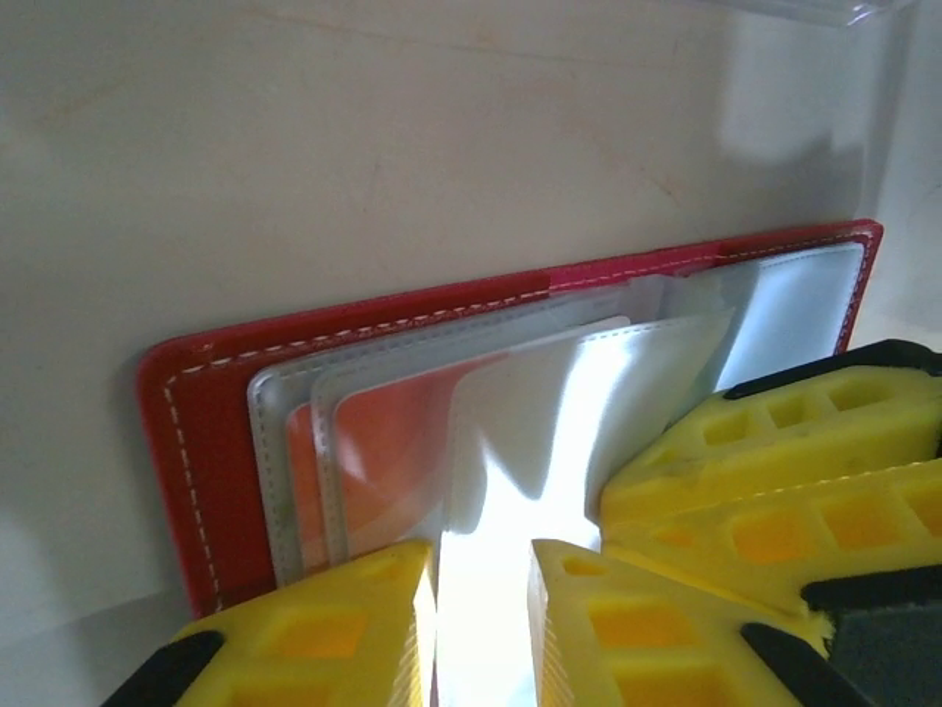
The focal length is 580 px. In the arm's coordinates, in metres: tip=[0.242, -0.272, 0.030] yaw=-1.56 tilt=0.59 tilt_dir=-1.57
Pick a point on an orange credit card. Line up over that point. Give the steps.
Orange credit card: at (384, 444)
Where the gripper would land: (452, 535)
Gap right in the picture ≈ -0.011 m
Gap up in the picture ≈ 0.023 m
Picture right, in the arm's axes = (cos(yaw), sin(yaw)) = (cos(-1.56), sin(-1.56)) = (0.011, -1.000)
Picture up, in the arm's axes = (-sin(yaw), cos(yaw)) = (1.000, 0.011)
Move = gap right · picture right + gap up · picture up = -0.011 · (0.011, -1.000) + 0.023 · (1.000, 0.011) = (0.023, 0.011) m
New position = tip + move = (0.242, -0.272) + (0.023, 0.011) = (0.265, -0.261) m
Distance to move = √(0.023² + 0.011²) = 0.025 m
Lined up before the move (within 0.02 m)? 0.025 ≥ 0.02, so no
